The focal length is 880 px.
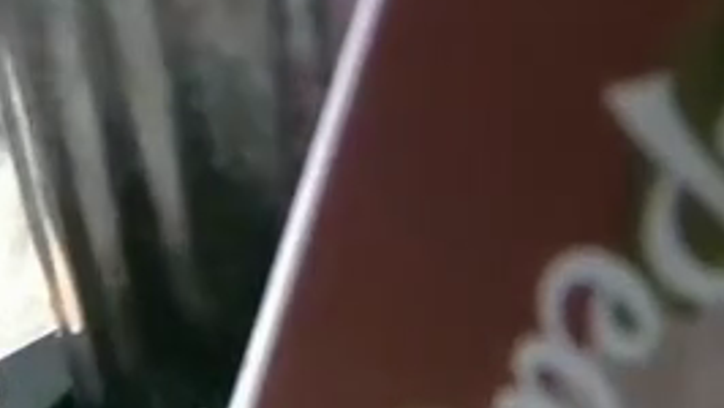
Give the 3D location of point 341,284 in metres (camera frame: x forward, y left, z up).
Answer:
(0.053, 0.001, -0.005)

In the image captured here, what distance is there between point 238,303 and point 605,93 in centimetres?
3.2

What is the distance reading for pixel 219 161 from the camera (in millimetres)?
61

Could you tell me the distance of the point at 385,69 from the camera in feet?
0.162

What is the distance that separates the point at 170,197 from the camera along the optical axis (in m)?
0.063

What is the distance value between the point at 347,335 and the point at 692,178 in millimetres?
22

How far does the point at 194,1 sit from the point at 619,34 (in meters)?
0.027

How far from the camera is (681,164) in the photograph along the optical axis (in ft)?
0.152

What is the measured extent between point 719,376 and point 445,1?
0.085ft

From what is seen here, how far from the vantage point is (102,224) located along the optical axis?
0.215 feet

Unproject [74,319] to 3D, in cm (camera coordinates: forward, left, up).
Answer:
(7.0, 2.2, -0.9)

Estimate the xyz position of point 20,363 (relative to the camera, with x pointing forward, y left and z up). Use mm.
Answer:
(80, 29, -14)

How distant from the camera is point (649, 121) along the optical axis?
46 millimetres

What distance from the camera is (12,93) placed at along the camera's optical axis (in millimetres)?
63

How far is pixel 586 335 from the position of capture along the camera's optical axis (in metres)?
0.050

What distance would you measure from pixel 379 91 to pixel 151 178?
0.021m

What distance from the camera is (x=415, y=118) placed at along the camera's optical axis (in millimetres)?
50

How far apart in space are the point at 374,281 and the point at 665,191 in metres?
0.017
